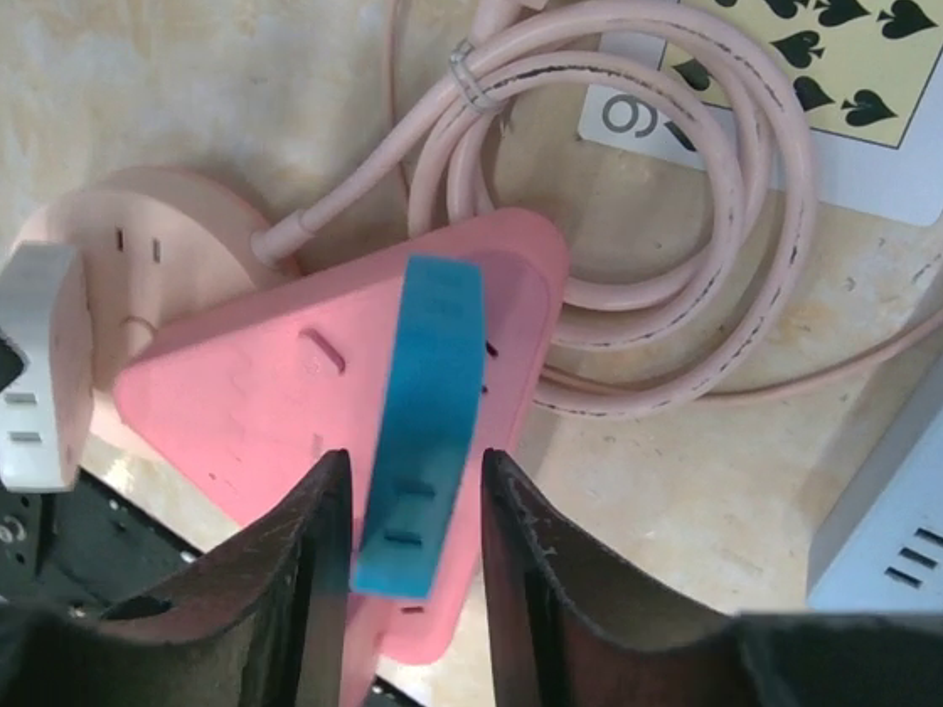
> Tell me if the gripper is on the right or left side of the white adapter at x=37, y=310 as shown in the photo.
Right
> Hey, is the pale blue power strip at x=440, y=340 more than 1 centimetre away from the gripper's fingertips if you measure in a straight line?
Yes
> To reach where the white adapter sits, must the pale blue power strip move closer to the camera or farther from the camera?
Farther
